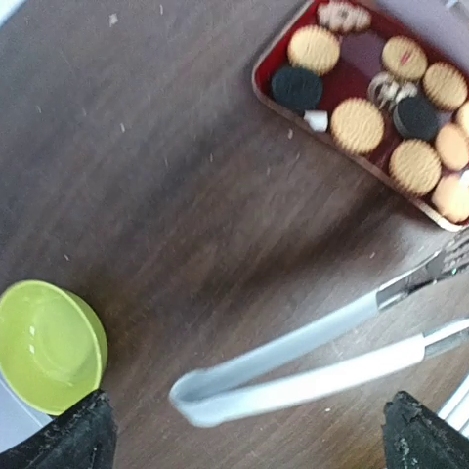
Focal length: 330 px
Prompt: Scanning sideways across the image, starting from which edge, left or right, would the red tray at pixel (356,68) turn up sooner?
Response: Right

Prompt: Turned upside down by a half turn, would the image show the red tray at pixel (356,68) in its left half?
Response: Yes

